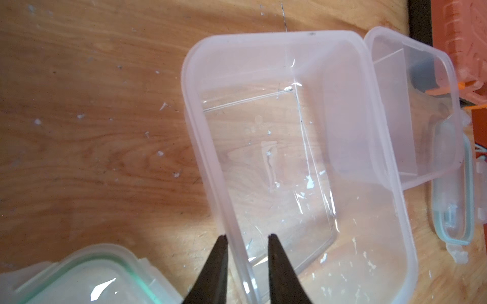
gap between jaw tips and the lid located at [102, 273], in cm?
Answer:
8.9
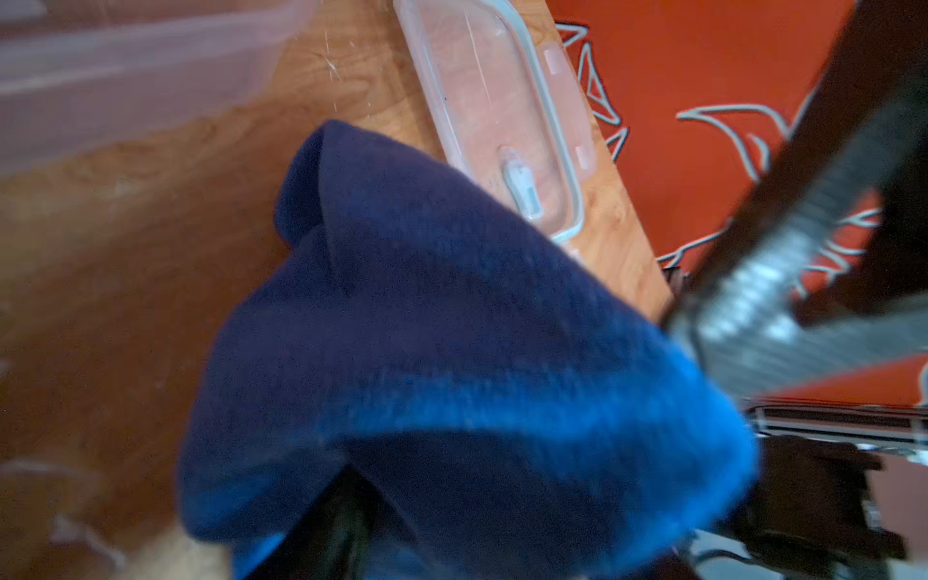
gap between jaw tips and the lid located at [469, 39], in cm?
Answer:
27.5
